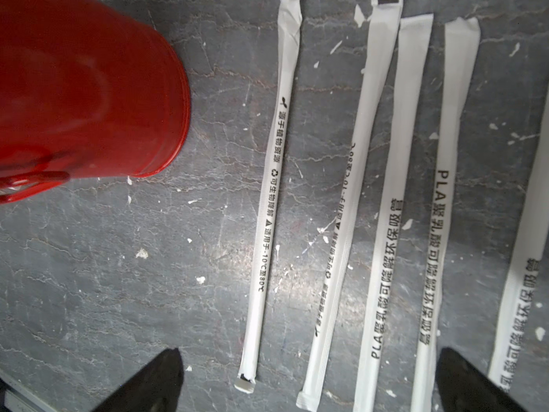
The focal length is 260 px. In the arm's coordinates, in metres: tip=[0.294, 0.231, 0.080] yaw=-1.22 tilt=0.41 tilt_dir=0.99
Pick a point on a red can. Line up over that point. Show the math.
Red can: pixel (71, 95)
Going straight down, the gripper lands at: (342, 285)
Error right in the picture ≈ -0.102 m
Error up in the picture ≈ 0.090 m
Picture right, in the arm's axes = (cos(yaw), sin(yaw)) = (cos(-1.22), sin(-1.22)) = (0.344, -0.939)
Picture up, in the arm's axes = (-sin(yaw), cos(yaw)) = (0.939, 0.344)
Move = error right × picture right + error up × picture up = -0.102 × (0.344, -0.939) + 0.090 × (0.939, 0.344) = (0.049, 0.127) m
Target = tip + move = (0.294, 0.231) + (0.049, 0.127) = (0.343, 0.358) m
Length of the move = √(0.049² + 0.127²) = 0.136 m
Lined up before the move (within 0.02 m)? 0.136 ≥ 0.02, so no
